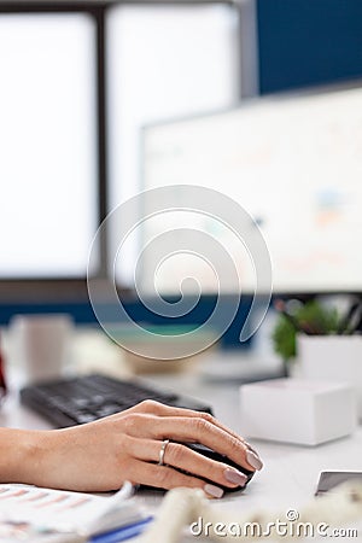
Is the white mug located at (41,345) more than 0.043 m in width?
Yes.
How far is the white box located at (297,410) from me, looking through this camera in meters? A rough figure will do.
1.3 m.
